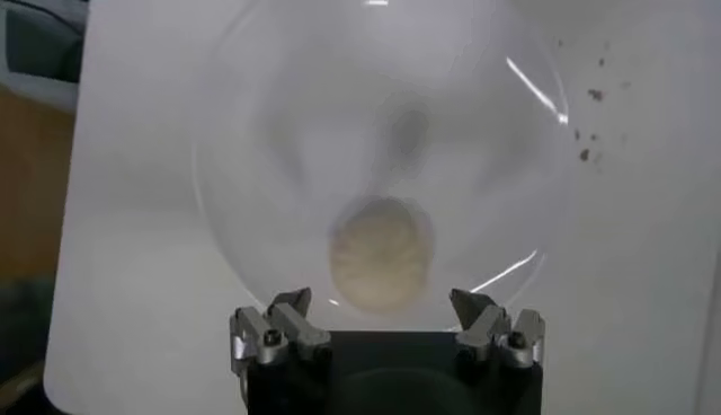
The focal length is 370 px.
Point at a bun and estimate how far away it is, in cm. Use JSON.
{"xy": [381, 254], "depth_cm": 31.8}
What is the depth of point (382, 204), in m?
0.316
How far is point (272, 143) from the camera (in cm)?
30.5
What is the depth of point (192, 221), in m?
0.305
